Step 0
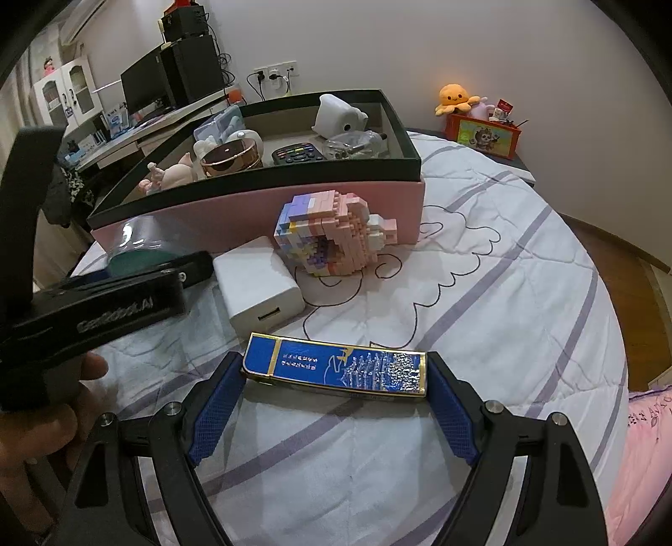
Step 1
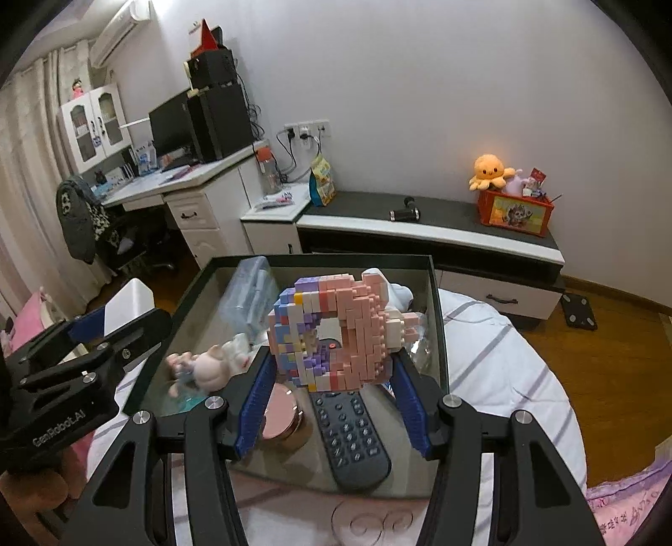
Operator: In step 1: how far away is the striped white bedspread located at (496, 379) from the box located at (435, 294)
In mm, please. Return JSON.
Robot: {"value_mm": 106}
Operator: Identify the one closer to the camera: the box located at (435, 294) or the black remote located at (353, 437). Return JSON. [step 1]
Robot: {"value": "black remote"}
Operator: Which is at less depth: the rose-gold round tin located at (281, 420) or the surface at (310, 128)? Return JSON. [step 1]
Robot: {"value": "rose-gold round tin located at (281, 420)"}
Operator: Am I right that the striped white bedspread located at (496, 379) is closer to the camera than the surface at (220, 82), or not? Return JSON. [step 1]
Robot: {"value": true}
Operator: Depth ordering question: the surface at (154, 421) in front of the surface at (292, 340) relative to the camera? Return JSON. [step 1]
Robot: {"value": true}
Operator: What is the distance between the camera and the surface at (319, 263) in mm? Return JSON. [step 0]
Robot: {"value_mm": 142}
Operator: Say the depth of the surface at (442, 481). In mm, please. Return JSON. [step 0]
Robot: {"value_mm": 77}
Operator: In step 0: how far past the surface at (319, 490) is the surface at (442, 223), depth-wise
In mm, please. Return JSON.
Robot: {"value_mm": 83}
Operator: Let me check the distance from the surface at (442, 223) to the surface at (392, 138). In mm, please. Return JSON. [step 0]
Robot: {"value_mm": 95}
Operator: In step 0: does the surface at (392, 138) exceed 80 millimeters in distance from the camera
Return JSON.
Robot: {"value": true}
